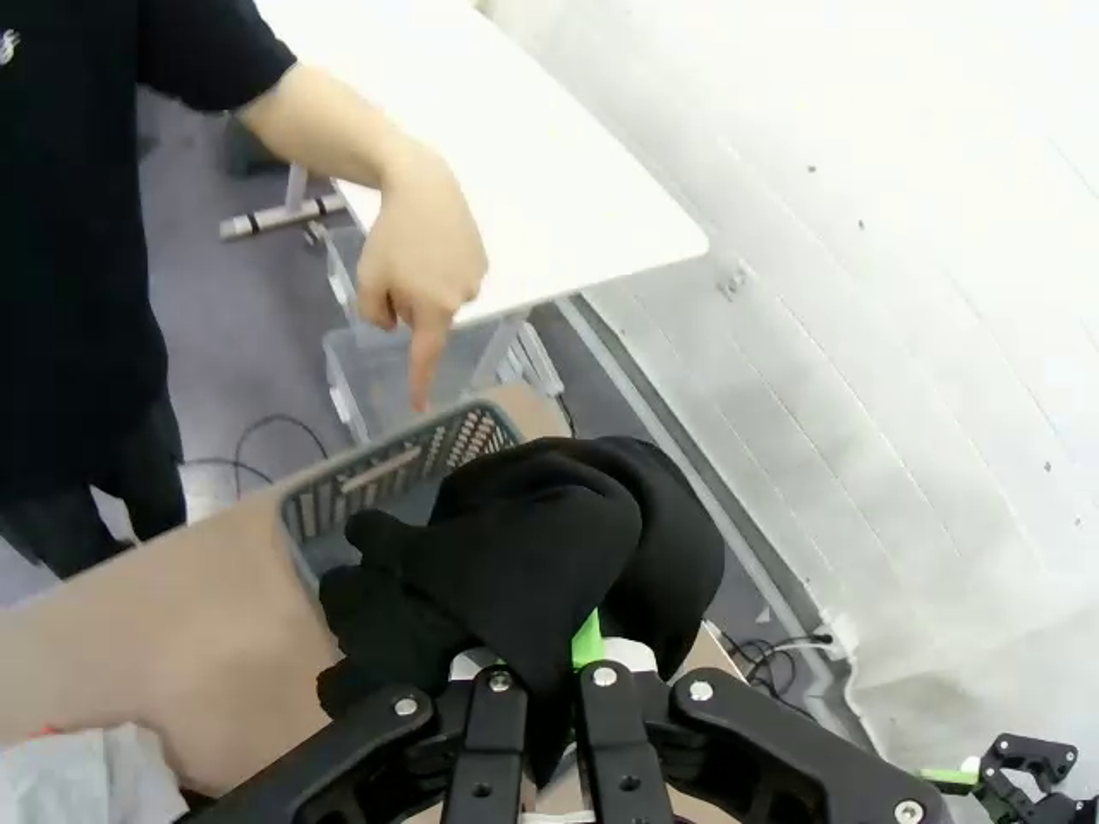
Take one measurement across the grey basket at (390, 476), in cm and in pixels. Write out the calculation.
Real size ≈ 22.8 cm
Edge pixels: (294, 545), (506, 415)
Size in the image = √((506 - 294)² + (545 - 415)²) = 249 px
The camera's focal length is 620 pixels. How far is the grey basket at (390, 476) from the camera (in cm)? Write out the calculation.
Distance from the camera = focal length · real size / size in the image = 620 · 22.8 / 249 = 56.8 cm
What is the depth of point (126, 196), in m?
0.41
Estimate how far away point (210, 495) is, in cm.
133.8
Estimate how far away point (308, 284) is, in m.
1.76
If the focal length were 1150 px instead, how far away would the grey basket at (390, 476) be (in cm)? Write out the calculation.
Distance from the camera = focal length · real size / size in the image = 1150 · 22.8 / 249 = 105.3 cm
